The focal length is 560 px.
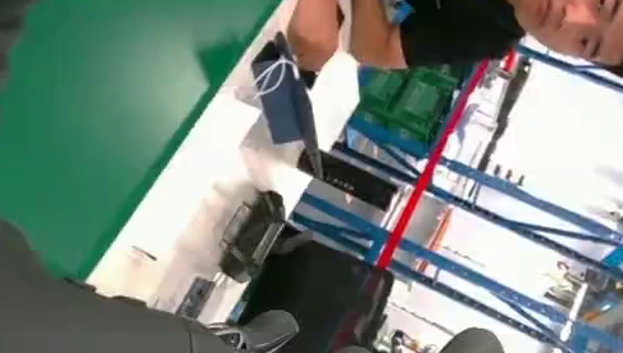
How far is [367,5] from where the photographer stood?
1.167 meters

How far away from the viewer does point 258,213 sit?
112.8 cm

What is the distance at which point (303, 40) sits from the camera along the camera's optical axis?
3.112ft

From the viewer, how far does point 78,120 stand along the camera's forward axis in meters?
0.631

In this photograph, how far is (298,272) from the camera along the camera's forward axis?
2151 mm

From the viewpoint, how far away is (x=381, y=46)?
1.241 metres

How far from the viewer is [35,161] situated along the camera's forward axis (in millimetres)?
602

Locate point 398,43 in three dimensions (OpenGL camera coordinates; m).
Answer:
(0.195, 0.296, -1.246)

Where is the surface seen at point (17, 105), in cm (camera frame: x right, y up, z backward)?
(-27.6, 6.5, -55.5)

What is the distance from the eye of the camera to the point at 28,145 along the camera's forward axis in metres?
0.585

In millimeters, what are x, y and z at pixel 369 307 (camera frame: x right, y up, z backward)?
(235, -524, -2183)

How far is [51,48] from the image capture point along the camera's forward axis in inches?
22.19
